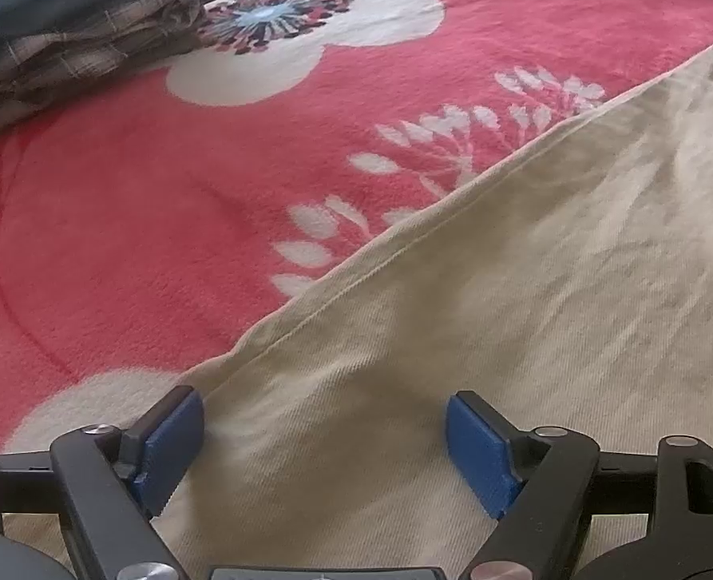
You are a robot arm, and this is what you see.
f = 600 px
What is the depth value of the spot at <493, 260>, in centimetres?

approximately 18.1 centimetres

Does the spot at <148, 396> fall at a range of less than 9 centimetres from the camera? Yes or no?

no

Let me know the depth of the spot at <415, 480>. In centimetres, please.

approximately 14.0 centimetres

